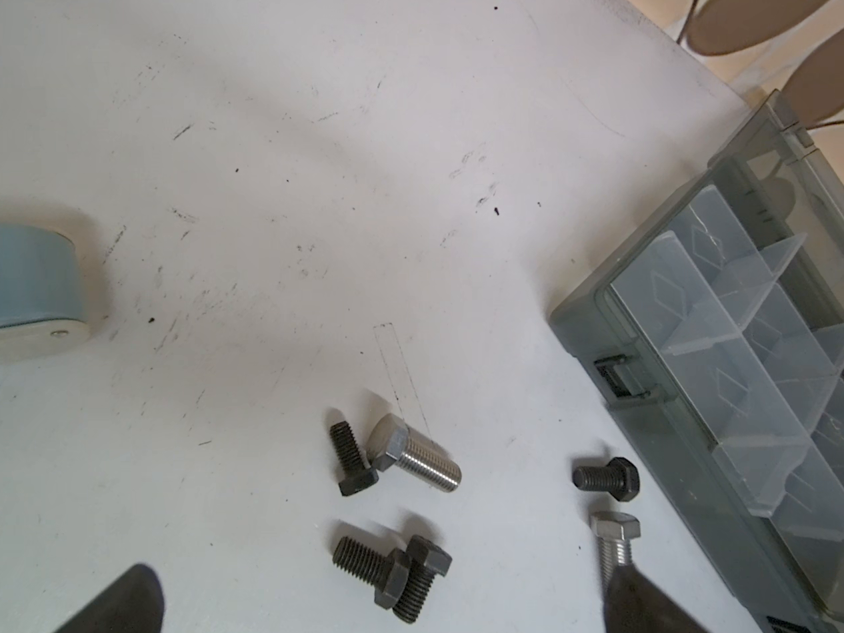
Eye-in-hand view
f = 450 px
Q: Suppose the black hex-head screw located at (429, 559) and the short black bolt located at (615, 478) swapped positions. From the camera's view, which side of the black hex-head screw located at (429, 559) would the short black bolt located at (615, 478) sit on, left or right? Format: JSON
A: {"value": "left"}
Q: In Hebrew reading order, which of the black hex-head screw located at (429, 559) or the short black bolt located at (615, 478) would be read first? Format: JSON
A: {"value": "the short black bolt"}
